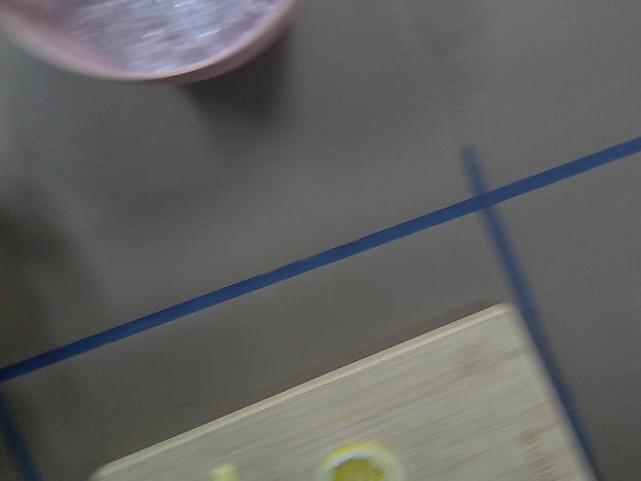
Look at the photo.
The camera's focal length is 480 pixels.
Is point <396, 394> nearer than 14 centimeters to the camera or not?
A. Yes B. No
Answer: B.
Checking: how far is point <626, 175> from point <396, 394>?
A. 23 centimeters B. 49 centimeters C. 109 centimeters
Answer: A.
Where along the depth axis is point <408, 11>, counting from the camera?
A. 33 centimeters B. 19 centimeters
Answer: A.
What is the depth value of point <626, 175>?
A. 34 centimeters B. 65 centimeters C. 18 centimeters
Answer: A.
